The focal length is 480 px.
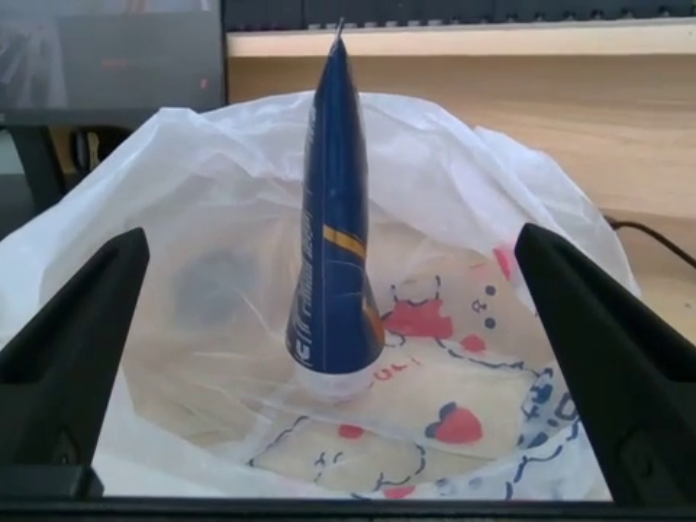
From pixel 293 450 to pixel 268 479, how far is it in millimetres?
21

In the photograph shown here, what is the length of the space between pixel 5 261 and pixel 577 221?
29.3 centimetres

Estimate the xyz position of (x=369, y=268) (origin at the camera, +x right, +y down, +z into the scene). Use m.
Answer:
(0.015, 0.006, 0.375)

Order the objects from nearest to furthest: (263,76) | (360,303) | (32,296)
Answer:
(32,296), (360,303), (263,76)

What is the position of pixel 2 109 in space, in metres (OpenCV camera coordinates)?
(-0.368, -0.162, 0.465)

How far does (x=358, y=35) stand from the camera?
432 mm

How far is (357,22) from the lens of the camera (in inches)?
18.53

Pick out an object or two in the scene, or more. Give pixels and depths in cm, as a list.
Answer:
- shopping bag (202,276): 31.8 cm
- blue tube (329,248): 21.3 cm

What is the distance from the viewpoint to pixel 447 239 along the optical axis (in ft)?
1.087

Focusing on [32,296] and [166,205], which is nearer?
[32,296]

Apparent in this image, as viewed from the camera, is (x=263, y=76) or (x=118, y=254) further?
(x=263, y=76)

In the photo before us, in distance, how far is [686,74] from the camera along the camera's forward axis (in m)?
0.453

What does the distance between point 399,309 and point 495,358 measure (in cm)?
7.2

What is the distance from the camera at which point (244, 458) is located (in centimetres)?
23.9

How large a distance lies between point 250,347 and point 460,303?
0.489 feet

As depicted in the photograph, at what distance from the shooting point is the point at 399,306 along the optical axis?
0.350 m

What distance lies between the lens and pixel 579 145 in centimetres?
50.8

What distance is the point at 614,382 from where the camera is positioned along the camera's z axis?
0.088m
